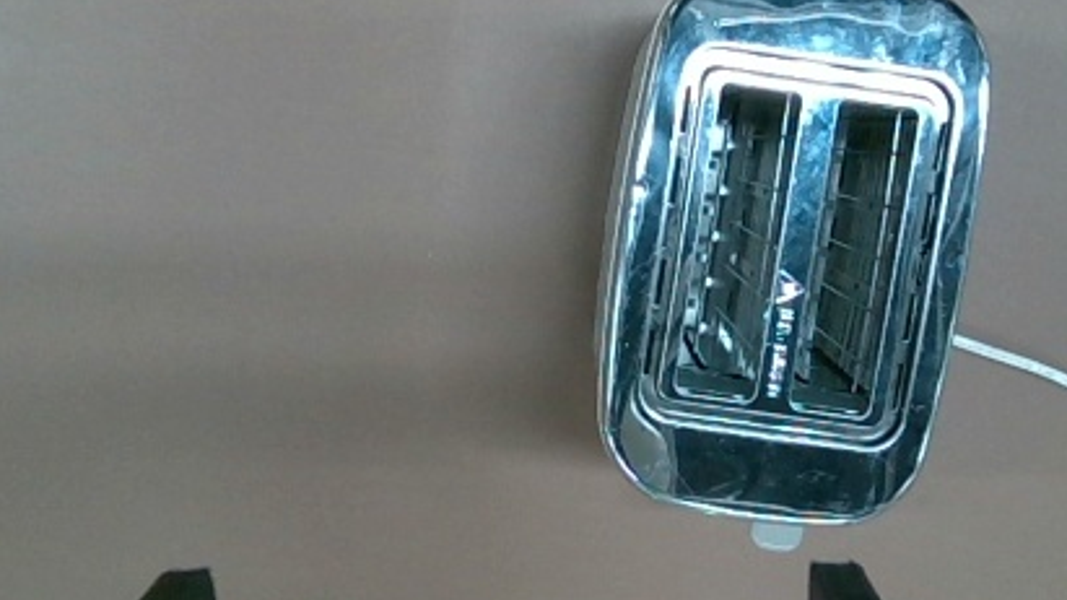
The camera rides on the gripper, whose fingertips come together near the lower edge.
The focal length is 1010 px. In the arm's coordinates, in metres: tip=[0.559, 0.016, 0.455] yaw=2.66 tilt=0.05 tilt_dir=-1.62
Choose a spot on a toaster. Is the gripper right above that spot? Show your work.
Toaster: at (800, 141)
Spot straight below the gripper: (573, 263)
Gap right in the picture ≈ 0.104 m
Gap up in the picture ≈ 0.073 m
Picture right, in the arm's axes = (cos(yaw), sin(yaw)) = (cos(2.66), sin(2.66)) = (-0.886, 0.463)
Picture up, in the arm's axes = (-sin(yaw), cos(yaw)) = (-0.463, -0.886)
Move = gap right × picture right + gap up × picture up = 0.104 × (-0.886, 0.463) + 0.073 × (-0.463, -0.886) = (-0.126, -0.017) m
Goal = tip + move = (0.559, 0.016) + (-0.126, -0.017) = (0.433, -0.001) m
Length of the move = √((-0.126)² + (-0.017)²) = 0.127 m
Lined up (within 0.02 m)? 0.127 ≥ 0.02, so no
